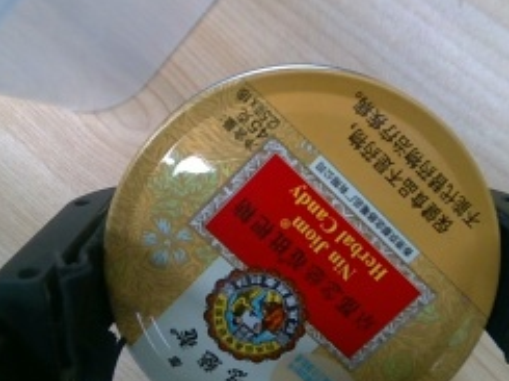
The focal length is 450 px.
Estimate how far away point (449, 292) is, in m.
0.077
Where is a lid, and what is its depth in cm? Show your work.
Location: (304, 223)
Opposite edges: (106, 246), (497, 246)
Size in the image = 497 - 106 = 391 px
True size ≈ 6.7 cm
Depth = focal length * true size / size in the image = 450 * 6.7 / 391 = 7.7 cm
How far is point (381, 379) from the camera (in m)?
0.078
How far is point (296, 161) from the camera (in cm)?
7.4
